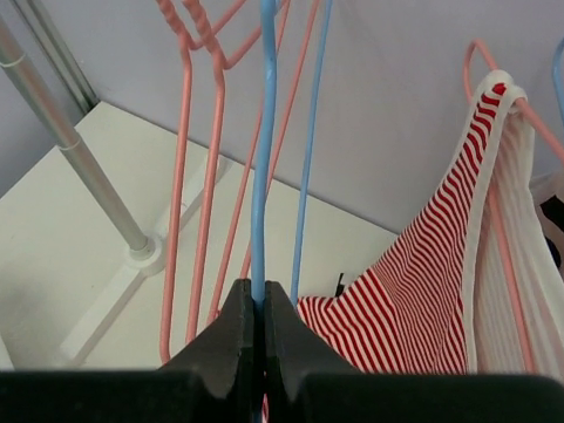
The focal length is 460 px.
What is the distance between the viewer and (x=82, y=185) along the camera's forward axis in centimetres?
72.2

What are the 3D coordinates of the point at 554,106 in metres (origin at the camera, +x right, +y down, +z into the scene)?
(0.211, -0.082, 0.364)

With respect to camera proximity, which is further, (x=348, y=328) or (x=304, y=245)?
(x=304, y=245)

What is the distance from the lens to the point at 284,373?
2.87 inches

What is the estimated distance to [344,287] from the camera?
1.914ft

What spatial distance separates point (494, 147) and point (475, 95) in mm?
36

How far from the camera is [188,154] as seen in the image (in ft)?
2.436

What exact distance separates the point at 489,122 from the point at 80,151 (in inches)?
13.81

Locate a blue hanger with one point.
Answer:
[267, 96]

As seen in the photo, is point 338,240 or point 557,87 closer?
point 557,87

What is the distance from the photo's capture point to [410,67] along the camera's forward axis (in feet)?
1.350

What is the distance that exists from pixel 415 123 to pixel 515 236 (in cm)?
23.1

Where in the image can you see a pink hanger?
(549, 137)

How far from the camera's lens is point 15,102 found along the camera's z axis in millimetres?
730

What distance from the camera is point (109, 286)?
1.976 ft

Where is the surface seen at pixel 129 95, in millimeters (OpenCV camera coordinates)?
(-254, -192, 760)

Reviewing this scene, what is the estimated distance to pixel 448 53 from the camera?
0.380 m

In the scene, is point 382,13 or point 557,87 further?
point 382,13

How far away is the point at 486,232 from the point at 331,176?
0.338 metres
